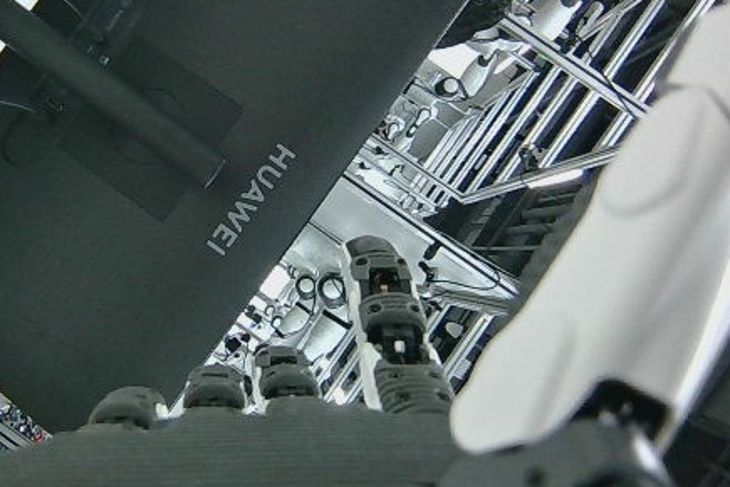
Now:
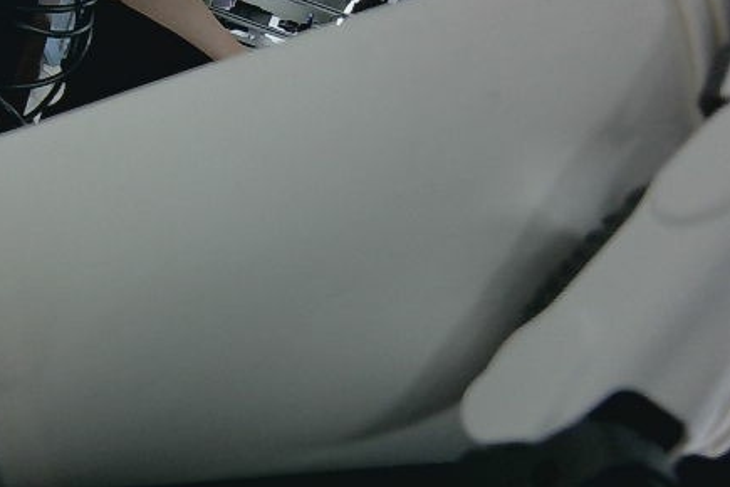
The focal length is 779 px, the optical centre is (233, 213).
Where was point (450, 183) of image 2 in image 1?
out of view
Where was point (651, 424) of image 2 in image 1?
on the gripper
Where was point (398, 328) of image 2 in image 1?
out of view
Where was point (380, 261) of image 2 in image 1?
out of view
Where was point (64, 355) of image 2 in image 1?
out of view
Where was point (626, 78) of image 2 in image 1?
out of view
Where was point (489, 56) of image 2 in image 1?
out of view
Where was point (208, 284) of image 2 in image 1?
out of view
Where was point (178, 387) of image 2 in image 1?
out of view
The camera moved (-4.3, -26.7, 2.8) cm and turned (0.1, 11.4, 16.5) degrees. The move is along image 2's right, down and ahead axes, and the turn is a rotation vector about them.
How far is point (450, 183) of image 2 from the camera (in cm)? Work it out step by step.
Match in image 1: out of view, so can't triangulate
Depth by eye ≈ 10.3 cm
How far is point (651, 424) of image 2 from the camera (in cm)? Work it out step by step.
Match in image 1: it moves with the camera, so can't triangulate
Depth by eye ≈ 9.1 cm
